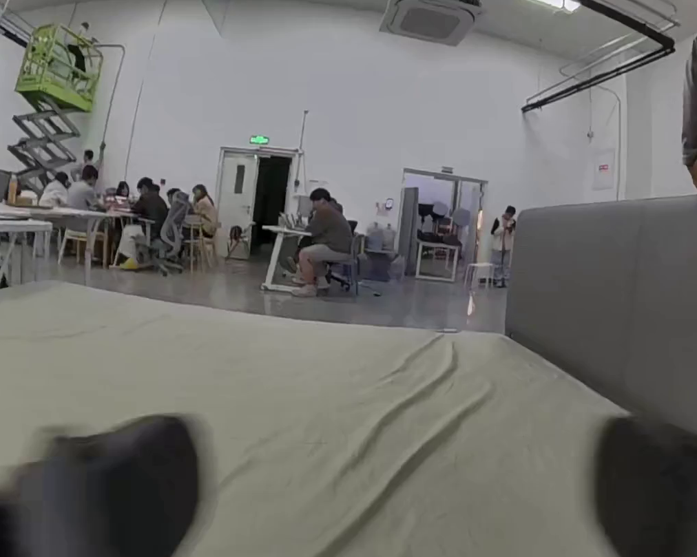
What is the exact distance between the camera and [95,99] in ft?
21.224

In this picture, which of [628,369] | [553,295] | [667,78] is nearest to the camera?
[628,369]

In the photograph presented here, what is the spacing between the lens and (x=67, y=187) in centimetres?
457.0

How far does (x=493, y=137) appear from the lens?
7099 mm

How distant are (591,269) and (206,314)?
1.266m

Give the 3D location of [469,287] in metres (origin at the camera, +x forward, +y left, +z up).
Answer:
(6.765, -2.148, -0.183)

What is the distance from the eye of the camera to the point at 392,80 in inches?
270.18

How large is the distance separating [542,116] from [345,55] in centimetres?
431.1

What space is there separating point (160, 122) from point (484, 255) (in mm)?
6895

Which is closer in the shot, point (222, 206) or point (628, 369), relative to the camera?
point (628, 369)

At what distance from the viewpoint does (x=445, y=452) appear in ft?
2.036

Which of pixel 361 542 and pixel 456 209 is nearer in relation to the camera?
pixel 361 542

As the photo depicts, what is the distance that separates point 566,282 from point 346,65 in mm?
7093

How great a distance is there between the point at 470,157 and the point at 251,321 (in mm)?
6861

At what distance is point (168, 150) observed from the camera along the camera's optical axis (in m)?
6.774

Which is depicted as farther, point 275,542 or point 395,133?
point 395,133

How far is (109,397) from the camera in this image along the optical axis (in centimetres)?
65.3

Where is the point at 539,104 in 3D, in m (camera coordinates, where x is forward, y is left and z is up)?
(6.330, -3.610, 3.293)

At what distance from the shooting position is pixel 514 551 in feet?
1.228

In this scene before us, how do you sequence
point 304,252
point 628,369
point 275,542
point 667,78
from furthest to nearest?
point 667,78
point 304,252
point 628,369
point 275,542

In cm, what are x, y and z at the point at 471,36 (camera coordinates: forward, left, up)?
(675.3, -245.9, 499.9)

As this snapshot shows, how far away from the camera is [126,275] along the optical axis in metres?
4.340

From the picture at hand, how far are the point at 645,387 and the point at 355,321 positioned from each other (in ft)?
10.125
